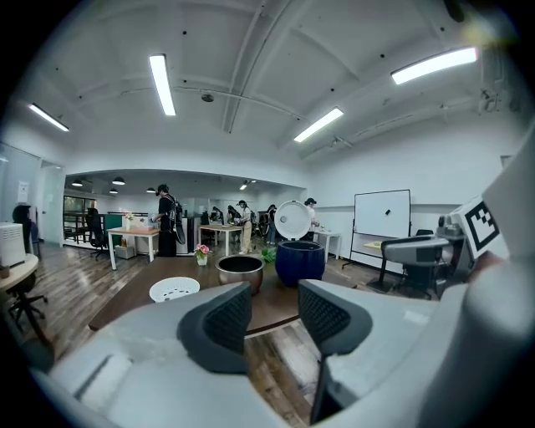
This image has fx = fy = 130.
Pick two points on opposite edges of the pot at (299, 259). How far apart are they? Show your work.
True span ≈ 26.3 cm
Edges: (275, 263), (324, 263)
Span in the image = 324 - 275 = 49 px
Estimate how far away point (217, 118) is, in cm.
249.4
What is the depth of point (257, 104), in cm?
206.7
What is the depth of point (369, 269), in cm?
222.9
